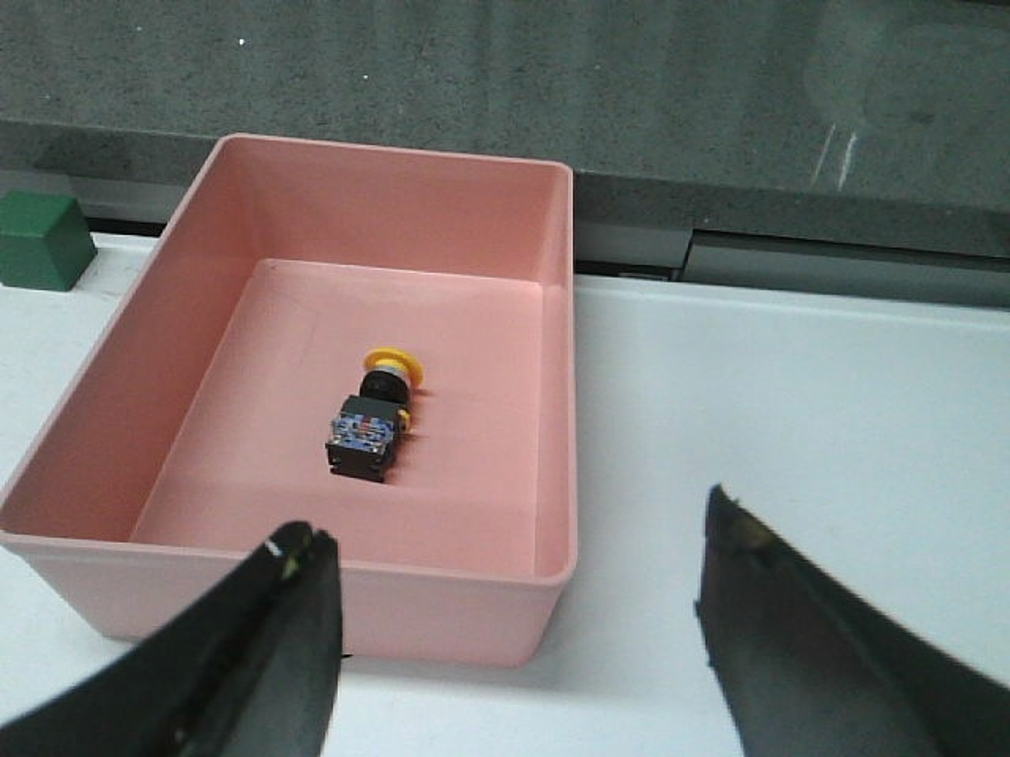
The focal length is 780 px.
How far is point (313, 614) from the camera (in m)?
0.102
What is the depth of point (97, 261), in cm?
58.1
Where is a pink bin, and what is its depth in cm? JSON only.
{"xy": [306, 256], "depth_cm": 59.1}
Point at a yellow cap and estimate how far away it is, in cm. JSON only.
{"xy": [384, 355], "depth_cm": 48.7}
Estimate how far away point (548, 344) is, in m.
0.509
